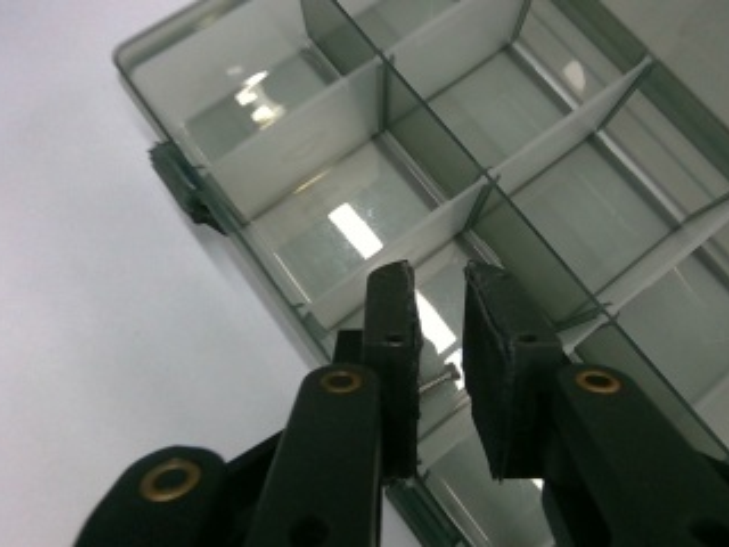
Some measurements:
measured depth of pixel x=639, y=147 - 175 mm
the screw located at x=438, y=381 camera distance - 158 mm
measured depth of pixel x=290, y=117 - 140 mm
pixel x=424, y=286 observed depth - 168 mm
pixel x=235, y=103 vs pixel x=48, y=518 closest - pixel x=48, y=518
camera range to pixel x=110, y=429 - 162 mm
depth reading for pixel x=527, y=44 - 187 mm
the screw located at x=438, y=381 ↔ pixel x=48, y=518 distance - 127 mm
